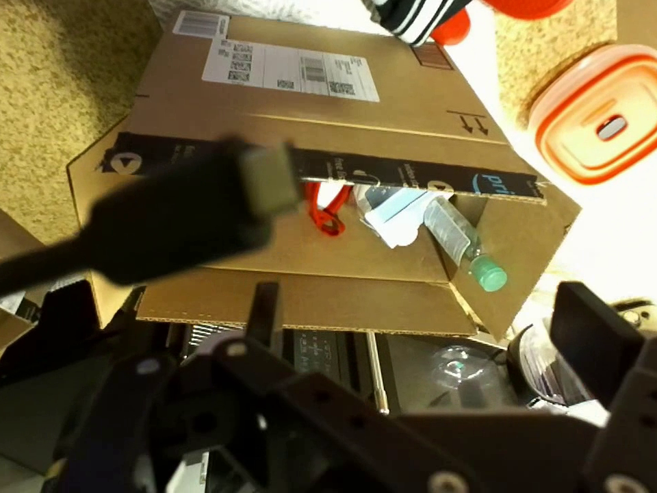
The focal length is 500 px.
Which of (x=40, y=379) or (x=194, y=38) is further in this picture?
(x=40, y=379)

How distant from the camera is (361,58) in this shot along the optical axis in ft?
1.68

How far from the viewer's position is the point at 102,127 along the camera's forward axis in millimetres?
642

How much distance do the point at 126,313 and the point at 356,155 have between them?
0.64 metres

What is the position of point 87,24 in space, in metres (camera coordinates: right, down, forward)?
(-0.267, -0.246, 0.556)

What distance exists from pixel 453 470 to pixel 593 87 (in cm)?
62.6

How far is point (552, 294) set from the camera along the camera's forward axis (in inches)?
36.94

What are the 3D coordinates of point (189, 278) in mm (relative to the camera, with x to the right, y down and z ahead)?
(-128, 29, 461)

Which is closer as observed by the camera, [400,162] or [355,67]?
[400,162]

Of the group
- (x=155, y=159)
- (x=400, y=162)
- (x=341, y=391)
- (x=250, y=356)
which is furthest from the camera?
(x=400, y=162)

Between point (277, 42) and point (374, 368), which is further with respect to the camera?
point (374, 368)

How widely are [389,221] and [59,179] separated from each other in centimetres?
47.7

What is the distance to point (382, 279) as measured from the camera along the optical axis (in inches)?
20.40

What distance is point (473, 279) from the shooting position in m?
0.49

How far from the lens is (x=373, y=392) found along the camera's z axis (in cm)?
70.7

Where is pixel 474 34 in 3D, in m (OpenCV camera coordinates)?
(0.173, -0.251, 0.596)

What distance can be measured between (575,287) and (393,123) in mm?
281

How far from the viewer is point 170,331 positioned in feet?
2.72

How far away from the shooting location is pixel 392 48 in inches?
21.86

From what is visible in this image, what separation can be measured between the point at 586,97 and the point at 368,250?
0.32 metres

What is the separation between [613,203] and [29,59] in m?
0.85

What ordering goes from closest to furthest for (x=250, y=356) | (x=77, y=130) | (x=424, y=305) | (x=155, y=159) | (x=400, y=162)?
(x=250, y=356) → (x=155, y=159) → (x=400, y=162) → (x=424, y=305) → (x=77, y=130)

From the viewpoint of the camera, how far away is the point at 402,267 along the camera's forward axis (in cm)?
53.7
